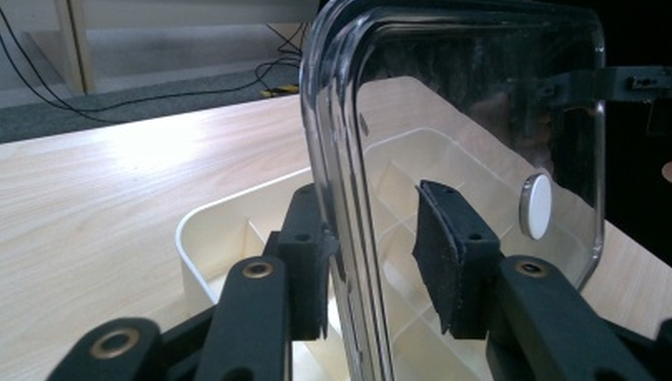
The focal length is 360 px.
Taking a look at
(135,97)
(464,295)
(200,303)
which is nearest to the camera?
(464,295)

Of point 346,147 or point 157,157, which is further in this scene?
point 157,157

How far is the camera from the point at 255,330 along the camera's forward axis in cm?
5.3

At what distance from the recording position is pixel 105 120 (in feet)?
4.107

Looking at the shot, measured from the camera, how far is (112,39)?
160.2 centimetres

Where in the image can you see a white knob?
(536,207)

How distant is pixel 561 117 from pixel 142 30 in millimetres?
1963

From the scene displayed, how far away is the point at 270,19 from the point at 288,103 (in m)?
1.379

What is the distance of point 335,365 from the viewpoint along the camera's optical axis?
0.795 ft

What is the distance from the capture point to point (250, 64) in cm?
183.8

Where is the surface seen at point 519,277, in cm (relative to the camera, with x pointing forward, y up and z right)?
(6.5, -1.6, 3.3)

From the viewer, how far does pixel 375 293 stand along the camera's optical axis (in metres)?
0.089

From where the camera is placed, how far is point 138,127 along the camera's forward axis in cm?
37.0

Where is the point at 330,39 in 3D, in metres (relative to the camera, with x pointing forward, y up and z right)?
(0.083, 0.035, -0.001)

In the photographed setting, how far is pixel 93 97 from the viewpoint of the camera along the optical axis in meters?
1.317

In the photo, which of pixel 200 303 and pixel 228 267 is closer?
pixel 200 303

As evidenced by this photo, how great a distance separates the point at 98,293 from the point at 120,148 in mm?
152

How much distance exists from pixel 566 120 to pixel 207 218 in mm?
258
